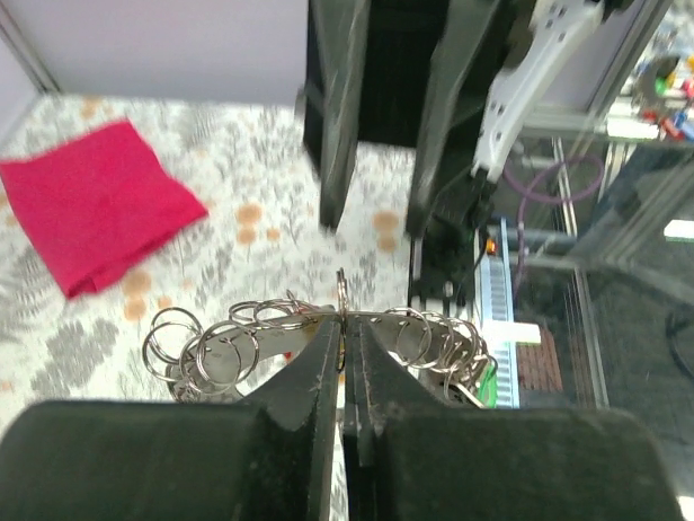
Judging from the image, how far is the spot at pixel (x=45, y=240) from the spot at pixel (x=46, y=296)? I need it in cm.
Just about 8.6 cm.
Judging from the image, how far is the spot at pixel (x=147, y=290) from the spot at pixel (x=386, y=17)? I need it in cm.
Just about 52.8 cm.
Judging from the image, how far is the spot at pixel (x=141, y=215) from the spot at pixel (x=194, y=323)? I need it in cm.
Just about 19.3 cm.
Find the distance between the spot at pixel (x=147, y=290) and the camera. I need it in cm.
The depth is 59.0 cm.
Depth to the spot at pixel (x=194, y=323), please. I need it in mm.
Depth: 559 mm.
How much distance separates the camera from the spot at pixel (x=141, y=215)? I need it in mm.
Looks like 635 mm.
